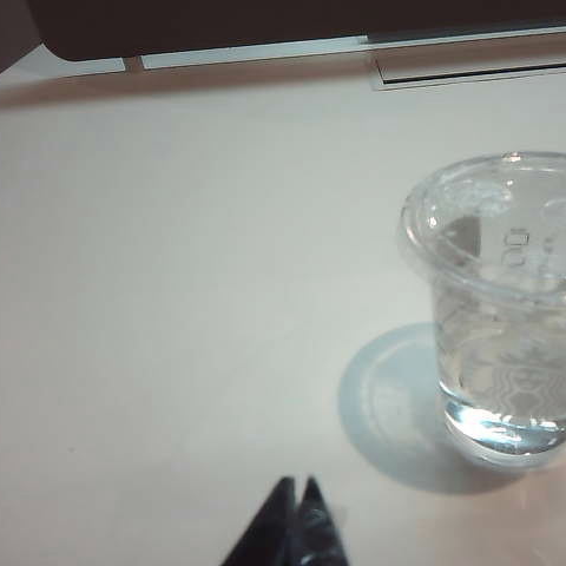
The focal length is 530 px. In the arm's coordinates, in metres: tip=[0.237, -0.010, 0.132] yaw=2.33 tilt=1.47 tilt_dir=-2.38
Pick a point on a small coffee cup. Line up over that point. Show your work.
Small coffee cup: at (547, 295)
Going straight down, the gripper lands: below the image
Offset right in the image ≈ 0.066 m
Offset up in the image ≈ 0.072 m
Image right, in the arm's axes = (cos(yaw), sin(yaw)) = (cos(2.33), sin(2.33)) = (-0.688, 0.725)
Image up, in the arm's axes = (-sin(yaw), cos(yaw)) = (-0.725, -0.688)
Move = offset right · image right + offset up · image up = 0.066 · (-0.688, 0.725) + 0.072 · (-0.725, -0.688) = (-0.098, -0.002) m
Target = tip + move = (0.237, -0.010) + (-0.098, -0.002) = (0.139, -0.012) m
Distance to move = √((-0.098)² + (-0.002)²) = 0.098 m
Lined up before moving (within 0.02 m)? 0.098 ≥ 0.02, so no
